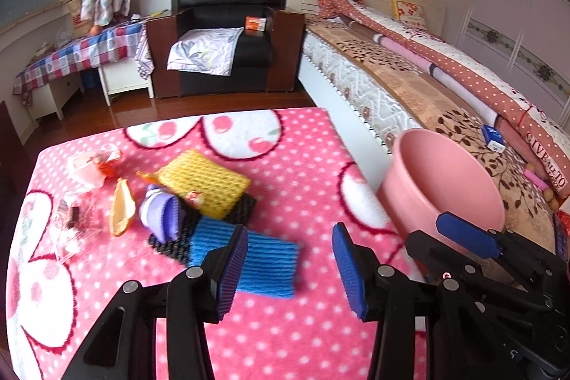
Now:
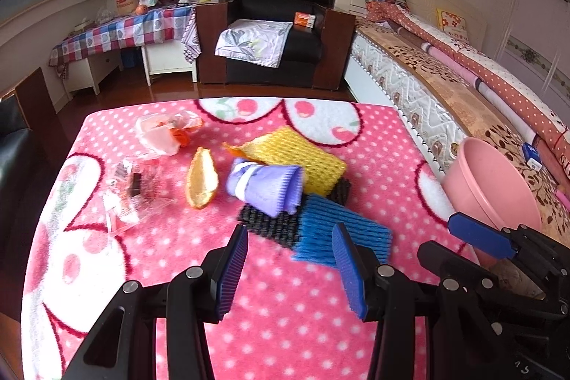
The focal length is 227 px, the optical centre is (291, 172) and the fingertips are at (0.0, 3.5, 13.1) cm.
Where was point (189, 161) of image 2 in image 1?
[114, 191]
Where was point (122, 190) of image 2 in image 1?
[63, 223]
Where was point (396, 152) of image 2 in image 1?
[318, 157]
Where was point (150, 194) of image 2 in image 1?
[84, 225]
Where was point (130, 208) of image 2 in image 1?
[70, 238]
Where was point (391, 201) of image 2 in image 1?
[306, 212]
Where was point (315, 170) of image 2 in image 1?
[214, 191]
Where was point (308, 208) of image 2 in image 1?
[197, 232]
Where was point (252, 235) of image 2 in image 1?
[163, 256]
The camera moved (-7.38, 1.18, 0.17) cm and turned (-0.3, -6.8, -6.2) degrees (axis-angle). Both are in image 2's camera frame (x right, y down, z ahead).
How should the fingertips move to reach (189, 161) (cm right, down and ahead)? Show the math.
Match in image 1: (114, 191)
Lens distortion: too large to triangulate
Estimated depth ≈ 23.7 cm
Right of the camera ≈ -11.6 cm
Down from the camera ≈ -1.2 cm
Offset = (right, down, depth) - fingertips = (-11.6, -1.2, 23.7) - (0.0, 3.5, 13.1) = (-11.6, -4.7, 10.6) cm
Between the fingers? no
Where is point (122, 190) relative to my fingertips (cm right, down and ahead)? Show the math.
Match in image 1: (63, 223)
Lens distortion: too large to triangulate
Estimated depth ≈ 17.7 cm
Right of the camera ≈ -16.7 cm
Down from the camera ≈ 1.7 cm
Offset = (right, down, depth) - fingertips = (-16.7, 1.7, 17.7) - (0.0, 3.5, 13.1) = (-16.7, -1.8, 4.6) cm
Between the fingers? no
